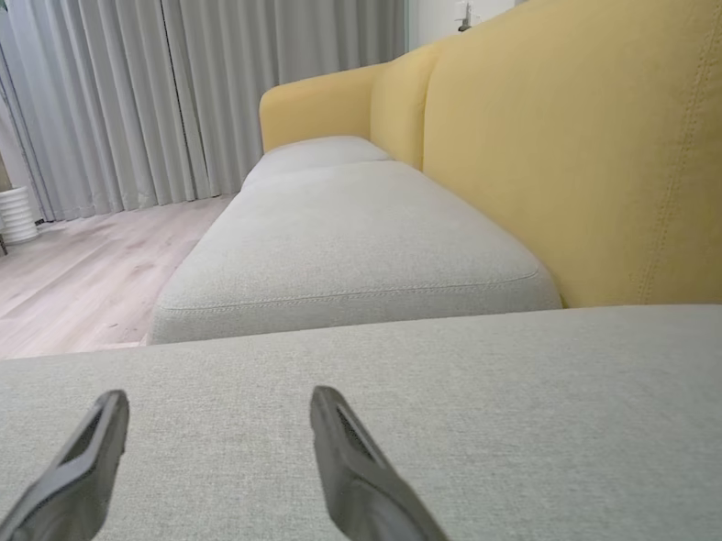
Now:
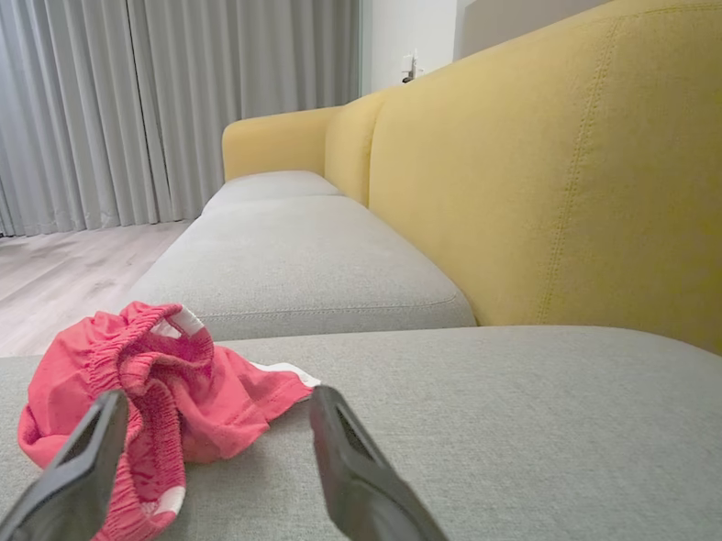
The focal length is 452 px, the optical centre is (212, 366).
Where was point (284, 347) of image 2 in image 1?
[350, 341]
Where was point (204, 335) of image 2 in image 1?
moved
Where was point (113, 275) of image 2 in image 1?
[153, 256]
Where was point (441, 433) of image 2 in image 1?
[560, 452]
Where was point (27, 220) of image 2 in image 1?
[66, 204]
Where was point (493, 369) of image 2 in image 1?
[609, 366]
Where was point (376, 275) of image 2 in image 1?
[444, 249]
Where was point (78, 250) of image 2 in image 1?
[117, 232]
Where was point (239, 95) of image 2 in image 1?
[276, 61]
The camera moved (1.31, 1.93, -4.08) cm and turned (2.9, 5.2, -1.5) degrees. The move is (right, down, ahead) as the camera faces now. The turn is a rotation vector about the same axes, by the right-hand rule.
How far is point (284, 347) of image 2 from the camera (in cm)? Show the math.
In image 1: (350, 341)
Lens distortion: small
Corrected for the turn = (350, 341) rotated by (-2.9, -5.2, 1.5) degrees = (306, 367)
Parallax in x = 306 - 284 = 22 px
Pixels from centre = 306 - 212 = 94 px
Depth = (focal length * move right - pixels from centre * move ahead) / parallax = (452 * 1.31 - 94 * (-4.08)) / 22 = (592.12 - (-383.52)) / 22 = 975.64 / 22 = 44.3 cm
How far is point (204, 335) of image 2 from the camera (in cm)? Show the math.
In image 1: it moved, so can't triangulate
Depth by eye ~ 28.2 cm
